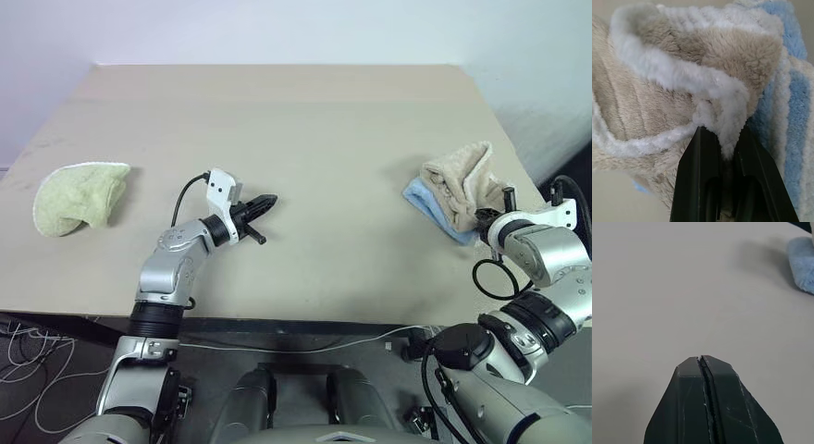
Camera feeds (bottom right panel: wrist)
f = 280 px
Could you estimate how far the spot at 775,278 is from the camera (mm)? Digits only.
334
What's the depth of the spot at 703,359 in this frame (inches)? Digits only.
3.5
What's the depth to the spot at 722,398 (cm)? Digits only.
6.9
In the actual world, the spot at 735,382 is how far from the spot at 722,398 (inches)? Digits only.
0.3
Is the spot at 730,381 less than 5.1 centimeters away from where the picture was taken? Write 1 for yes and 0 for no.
0
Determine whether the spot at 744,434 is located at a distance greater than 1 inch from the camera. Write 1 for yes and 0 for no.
1
